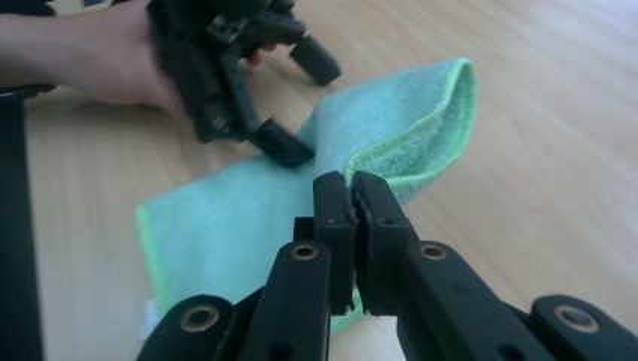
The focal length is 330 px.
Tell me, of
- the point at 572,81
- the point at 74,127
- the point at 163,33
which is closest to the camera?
the point at 163,33

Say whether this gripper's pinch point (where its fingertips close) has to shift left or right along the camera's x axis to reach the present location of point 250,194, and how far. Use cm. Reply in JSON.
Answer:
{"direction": "left", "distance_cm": 5.3}

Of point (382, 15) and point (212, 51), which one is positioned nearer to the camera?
point (212, 51)

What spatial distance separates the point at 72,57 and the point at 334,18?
238 millimetres

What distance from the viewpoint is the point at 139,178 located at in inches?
9.00

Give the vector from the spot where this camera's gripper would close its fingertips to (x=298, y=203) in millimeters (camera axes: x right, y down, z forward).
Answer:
(-21, 9, 98)

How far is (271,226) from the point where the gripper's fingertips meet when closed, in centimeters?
10.0

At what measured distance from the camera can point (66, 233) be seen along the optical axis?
0.672 ft

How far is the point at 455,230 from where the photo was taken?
20.4cm

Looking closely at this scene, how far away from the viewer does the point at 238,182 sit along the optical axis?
221 millimetres

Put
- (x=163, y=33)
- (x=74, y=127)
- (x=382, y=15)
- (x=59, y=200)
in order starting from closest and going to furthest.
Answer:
(x=163, y=33) < (x=59, y=200) < (x=74, y=127) < (x=382, y=15)

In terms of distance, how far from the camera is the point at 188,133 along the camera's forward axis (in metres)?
0.253

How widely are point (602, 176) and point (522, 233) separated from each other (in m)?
0.083

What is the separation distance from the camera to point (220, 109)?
189 mm

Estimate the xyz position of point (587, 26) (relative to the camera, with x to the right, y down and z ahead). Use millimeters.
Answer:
(274, -157, 331)

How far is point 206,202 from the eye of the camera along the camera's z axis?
0.699 ft

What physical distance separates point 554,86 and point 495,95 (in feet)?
0.182

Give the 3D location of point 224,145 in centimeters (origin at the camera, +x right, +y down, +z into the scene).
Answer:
(-7.0, -2.6, 24.5)

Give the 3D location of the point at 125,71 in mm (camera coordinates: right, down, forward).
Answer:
(-124, -70, 209)

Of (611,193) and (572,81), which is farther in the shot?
(572,81)

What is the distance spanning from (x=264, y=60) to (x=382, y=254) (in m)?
0.270

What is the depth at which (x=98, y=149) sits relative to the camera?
24.3cm

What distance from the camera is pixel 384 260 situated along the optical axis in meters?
0.074

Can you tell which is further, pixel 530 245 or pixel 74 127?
pixel 74 127

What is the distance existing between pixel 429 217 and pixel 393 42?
0.626 ft

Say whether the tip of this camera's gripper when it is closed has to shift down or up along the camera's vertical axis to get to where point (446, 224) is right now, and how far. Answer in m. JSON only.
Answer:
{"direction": "down", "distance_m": 0.022}

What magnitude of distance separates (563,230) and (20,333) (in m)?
0.317
